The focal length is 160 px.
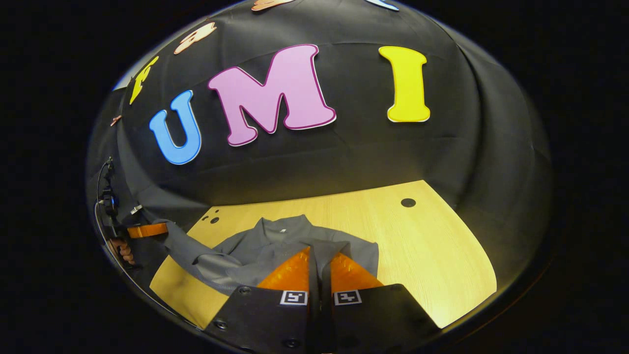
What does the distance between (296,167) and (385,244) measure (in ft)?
1.257

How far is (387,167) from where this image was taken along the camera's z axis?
51.8cm

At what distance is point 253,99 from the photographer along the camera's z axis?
36.7 centimetres

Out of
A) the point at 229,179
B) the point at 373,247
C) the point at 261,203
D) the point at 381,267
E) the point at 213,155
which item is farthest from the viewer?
the point at 261,203

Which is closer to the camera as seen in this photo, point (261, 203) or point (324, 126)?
point (324, 126)

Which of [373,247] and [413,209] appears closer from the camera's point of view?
[373,247]

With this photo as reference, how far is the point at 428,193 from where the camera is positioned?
1.526 feet

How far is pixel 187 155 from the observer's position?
457 millimetres

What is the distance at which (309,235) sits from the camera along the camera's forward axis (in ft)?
1.448

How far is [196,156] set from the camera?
0.479m

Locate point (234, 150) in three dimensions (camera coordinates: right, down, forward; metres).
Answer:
(-0.276, -0.120, 0.479)

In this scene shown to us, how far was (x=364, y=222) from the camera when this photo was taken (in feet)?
1.444

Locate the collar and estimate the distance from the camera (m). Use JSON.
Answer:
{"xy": [283, 226], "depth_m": 0.505}

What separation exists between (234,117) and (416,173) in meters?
0.688

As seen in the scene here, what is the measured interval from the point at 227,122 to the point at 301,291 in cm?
52.0

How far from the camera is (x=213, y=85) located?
1.056 feet

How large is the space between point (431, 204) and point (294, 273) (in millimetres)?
504

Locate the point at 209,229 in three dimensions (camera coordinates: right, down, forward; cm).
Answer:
(-48.1, 24.7, 56.4)
